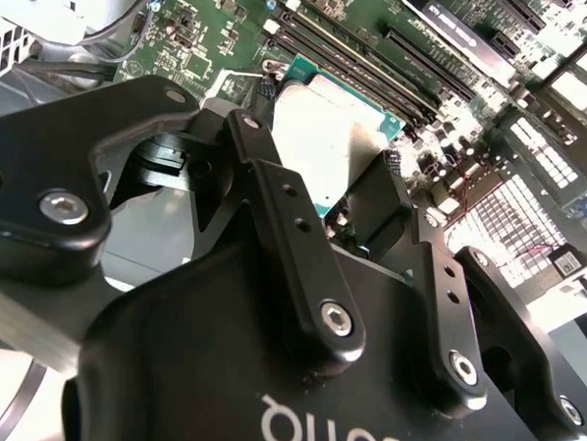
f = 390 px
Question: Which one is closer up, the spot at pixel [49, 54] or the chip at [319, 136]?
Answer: the chip at [319, 136]

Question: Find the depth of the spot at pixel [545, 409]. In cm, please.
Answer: 9.1 centimeters

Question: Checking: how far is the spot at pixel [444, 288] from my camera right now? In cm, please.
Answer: 9.7 centimeters

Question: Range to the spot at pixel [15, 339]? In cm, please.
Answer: 6.8 centimeters

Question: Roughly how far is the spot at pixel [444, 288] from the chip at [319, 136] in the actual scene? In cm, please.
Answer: 7.2 centimeters

